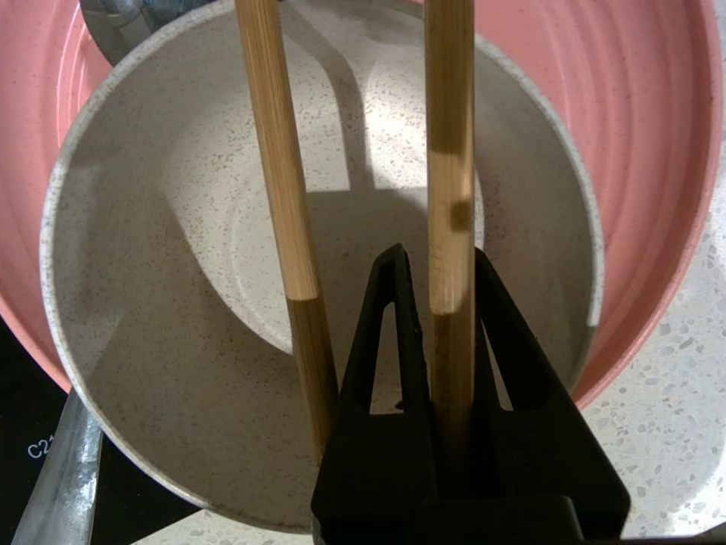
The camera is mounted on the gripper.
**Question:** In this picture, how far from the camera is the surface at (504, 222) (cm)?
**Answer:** 14.4

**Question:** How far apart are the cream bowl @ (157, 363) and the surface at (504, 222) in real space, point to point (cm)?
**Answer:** 10.3

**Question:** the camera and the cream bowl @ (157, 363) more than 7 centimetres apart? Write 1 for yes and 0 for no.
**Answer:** 1

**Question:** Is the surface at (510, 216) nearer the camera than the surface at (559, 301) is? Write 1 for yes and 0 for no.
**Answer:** 0

